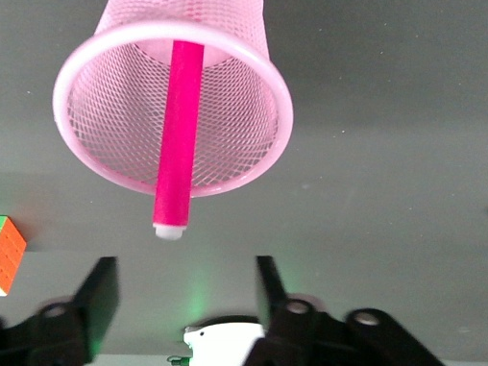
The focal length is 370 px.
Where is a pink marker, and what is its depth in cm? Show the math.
Location: (179, 131)
Edges: (162, 138), (195, 142)
Size in pixels = sqrt((195 - 162)^2 + (142 - 138)^2) = 33 px
Physical size ≈ 1.4 cm
Depth = focal length * physical size / size in pixels = 370 * 1.4 / 33 = 15.7 cm
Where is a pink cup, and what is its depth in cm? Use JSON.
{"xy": [222, 5], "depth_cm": 13.0}
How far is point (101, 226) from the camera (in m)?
0.388
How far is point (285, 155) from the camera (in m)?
0.300
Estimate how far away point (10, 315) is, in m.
0.608
